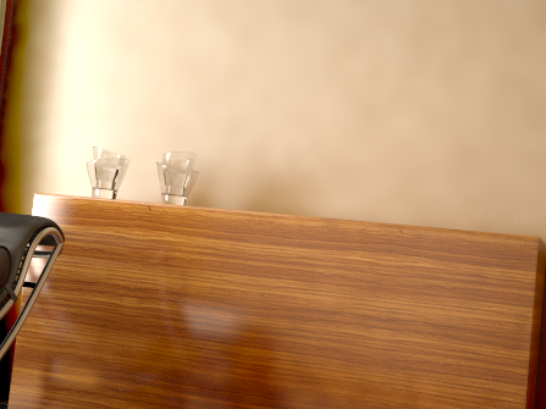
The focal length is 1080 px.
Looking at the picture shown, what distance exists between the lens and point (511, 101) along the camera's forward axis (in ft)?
12.2

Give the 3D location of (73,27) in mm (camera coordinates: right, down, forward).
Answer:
(-790, -704, 4217)

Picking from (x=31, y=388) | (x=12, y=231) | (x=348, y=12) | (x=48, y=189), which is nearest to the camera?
(x=12, y=231)

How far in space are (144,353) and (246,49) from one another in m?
1.21

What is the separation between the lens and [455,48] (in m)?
3.77

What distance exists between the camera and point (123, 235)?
359cm

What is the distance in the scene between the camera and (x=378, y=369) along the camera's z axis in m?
3.30

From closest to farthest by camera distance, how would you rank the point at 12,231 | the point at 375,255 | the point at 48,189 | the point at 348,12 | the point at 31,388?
the point at 12,231, the point at 375,255, the point at 31,388, the point at 348,12, the point at 48,189

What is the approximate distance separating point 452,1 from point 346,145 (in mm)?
617

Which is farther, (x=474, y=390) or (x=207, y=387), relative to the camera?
(x=207, y=387)

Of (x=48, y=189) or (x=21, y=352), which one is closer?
(x=21, y=352)

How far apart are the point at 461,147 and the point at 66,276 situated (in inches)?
55.6

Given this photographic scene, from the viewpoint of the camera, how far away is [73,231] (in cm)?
364

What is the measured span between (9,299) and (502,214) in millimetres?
1671

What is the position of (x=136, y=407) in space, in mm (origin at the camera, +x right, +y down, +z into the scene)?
(-447, 660, 3513)

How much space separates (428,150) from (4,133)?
1.69 m

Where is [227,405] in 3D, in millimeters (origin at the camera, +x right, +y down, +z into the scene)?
(-145, 634, 3425)

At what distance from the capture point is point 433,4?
12.5ft

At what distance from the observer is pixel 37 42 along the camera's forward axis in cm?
426

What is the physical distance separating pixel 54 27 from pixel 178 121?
2.23 ft

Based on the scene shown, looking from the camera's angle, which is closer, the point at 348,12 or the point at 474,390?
the point at 474,390

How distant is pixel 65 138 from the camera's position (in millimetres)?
4179

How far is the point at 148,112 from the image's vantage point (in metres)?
4.09
